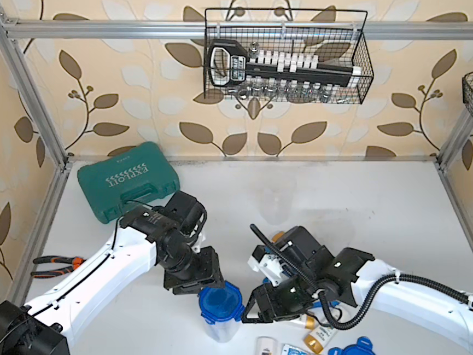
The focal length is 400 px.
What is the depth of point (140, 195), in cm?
112.4
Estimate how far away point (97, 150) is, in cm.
125.6
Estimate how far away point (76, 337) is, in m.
0.470
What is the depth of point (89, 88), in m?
1.096
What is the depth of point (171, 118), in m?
1.172
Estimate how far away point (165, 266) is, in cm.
68.4
